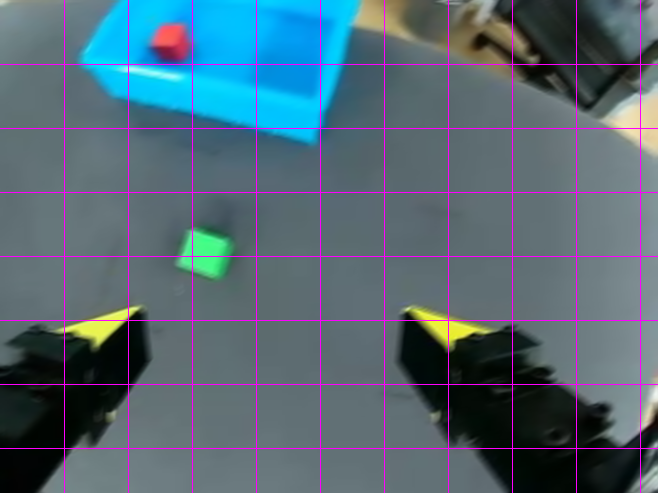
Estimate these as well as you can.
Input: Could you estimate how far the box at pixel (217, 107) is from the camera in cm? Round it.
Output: Approx. 26 centimeters.
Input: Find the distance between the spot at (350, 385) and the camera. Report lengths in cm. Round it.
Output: Approx. 27 centimeters.
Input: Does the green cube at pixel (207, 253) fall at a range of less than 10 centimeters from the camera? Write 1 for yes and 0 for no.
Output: 0
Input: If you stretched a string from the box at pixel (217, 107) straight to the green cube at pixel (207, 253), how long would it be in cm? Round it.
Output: Approx. 12 centimeters.
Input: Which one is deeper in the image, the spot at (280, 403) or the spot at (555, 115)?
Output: The spot at (555, 115).
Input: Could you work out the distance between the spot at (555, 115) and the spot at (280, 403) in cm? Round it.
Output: Approx. 41 centimeters.
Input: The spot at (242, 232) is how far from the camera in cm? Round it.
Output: Approx. 28 centimeters.
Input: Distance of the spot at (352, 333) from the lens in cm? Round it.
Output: Approx. 27 centimeters.
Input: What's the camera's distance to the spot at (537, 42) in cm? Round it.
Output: Approx. 77 centimeters.
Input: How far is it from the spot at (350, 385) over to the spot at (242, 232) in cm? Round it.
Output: Approx. 15 centimeters.
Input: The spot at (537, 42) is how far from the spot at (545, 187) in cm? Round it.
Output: Approx. 80 centimeters.
